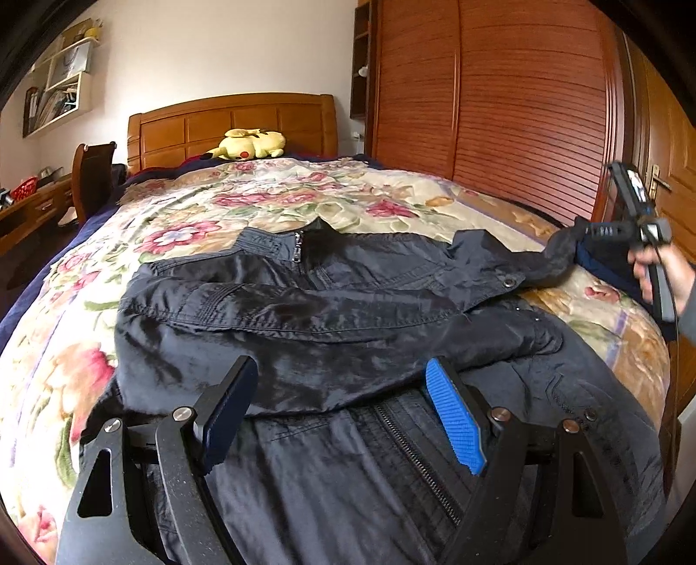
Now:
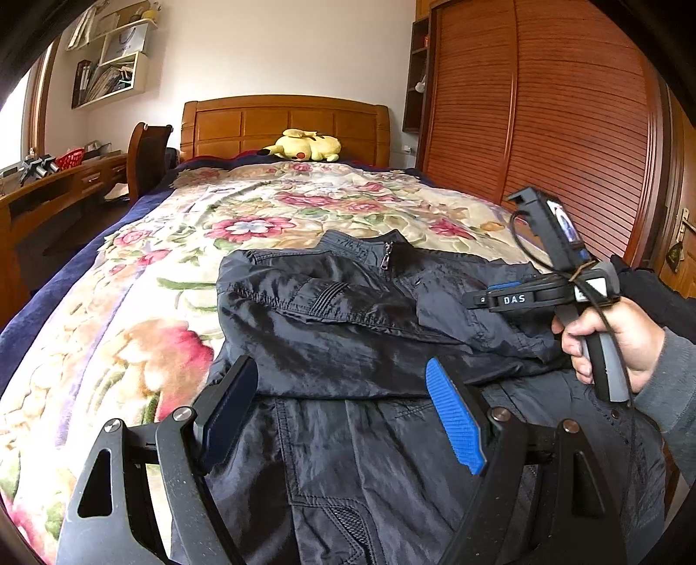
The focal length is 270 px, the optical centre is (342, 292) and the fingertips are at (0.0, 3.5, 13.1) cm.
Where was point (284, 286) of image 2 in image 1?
[174, 295]
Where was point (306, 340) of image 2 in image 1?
[188, 353]
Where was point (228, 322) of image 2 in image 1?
[120, 340]
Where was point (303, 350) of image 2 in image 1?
[184, 364]
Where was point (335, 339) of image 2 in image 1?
[215, 349]
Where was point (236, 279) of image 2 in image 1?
[133, 294]
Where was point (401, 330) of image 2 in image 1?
[294, 332]
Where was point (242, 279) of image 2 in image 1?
[137, 293]
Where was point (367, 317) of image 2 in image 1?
[254, 320]
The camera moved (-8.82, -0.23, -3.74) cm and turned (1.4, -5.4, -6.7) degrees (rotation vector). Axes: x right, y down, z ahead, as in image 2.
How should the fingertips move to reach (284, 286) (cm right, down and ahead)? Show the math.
In image 1: (174, 295)
Lens distortion: too large to triangulate
Depth by eye ≈ 29.8 cm
Right of the camera = (x − centre x) × depth / focal length = (284 − 342) × 29.8 / 270 = -6.4 cm
Down from the camera = (y − centre y) × depth / focal length = (286 − 292) × 29.8 / 270 = -0.7 cm
Offset = (right, down, depth) − fingertips = (-6.4, -0.7, 29.8) − (0.0, 3.5, 13.1) = (-6.4, -4.2, 16.7) cm
Between the fingers? no
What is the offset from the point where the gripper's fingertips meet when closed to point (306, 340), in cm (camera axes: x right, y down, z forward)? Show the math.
In image 1: (188, 353)
Lens distortion: too large to triangulate
Depth by eye ≈ 25.3 cm
Right of the camera ≈ -3.5 cm
Down from the camera ≈ 4.6 cm
Offset = (right, down, depth) − fingertips = (-3.5, 4.6, 25.3) − (0.0, 3.5, 13.1) = (-3.5, 1.1, 12.2) cm
Between the fingers? no
